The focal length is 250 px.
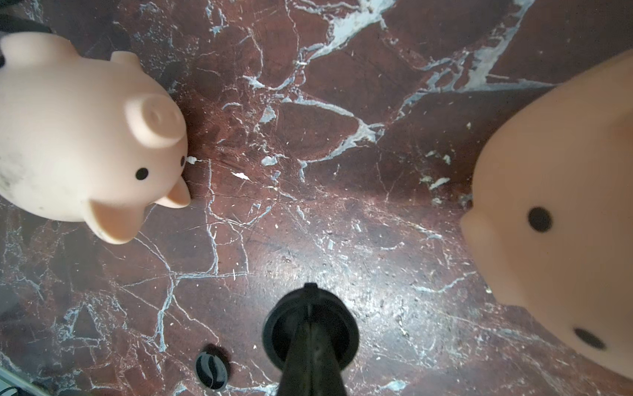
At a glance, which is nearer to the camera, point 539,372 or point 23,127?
point 23,127

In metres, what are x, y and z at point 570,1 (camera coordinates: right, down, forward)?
(0.133, -0.096, 0.133)

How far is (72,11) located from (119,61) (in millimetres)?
147

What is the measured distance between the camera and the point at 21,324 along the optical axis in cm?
31.7

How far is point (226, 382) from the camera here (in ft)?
0.733

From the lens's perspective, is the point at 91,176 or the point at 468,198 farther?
the point at 468,198

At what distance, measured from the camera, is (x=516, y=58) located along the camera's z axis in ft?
0.465

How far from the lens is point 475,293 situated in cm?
16.4

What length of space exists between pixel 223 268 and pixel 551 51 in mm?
257

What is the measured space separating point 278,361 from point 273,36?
0.185 meters

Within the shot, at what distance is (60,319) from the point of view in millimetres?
291

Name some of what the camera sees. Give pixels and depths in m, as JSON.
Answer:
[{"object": "black plug", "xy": [213, 369], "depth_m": 0.229}, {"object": "darker peach pig", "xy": [576, 223], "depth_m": 0.073}]

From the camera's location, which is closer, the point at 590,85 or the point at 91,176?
the point at 590,85

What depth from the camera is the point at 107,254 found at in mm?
254

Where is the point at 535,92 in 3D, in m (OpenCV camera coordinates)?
(0.121, -0.055, 0.142)

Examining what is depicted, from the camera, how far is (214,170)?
205 millimetres

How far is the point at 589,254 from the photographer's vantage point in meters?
0.072

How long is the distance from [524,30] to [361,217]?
134 millimetres
